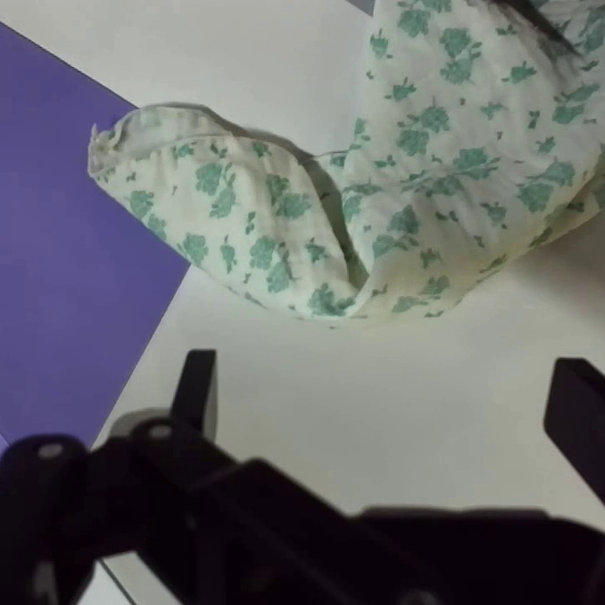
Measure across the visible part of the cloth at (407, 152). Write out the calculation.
Actual span: about 11.9 cm
Edges: (364, 56), (469, 290)
Span in pixels = sqrt((469 - 364)^2 + (290 - 56)^2) = 256 px
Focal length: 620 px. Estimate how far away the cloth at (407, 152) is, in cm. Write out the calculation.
Distance = focal length * actual span / span in pixels = 620 * 11.9 / 256 = 28.8 cm
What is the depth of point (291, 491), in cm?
9.1
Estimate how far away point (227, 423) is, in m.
0.360
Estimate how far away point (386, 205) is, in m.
0.256
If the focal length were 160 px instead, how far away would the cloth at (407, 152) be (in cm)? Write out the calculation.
Distance = focal length * actual span / span in pixels = 160 * 11.9 / 256 = 7.4 cm
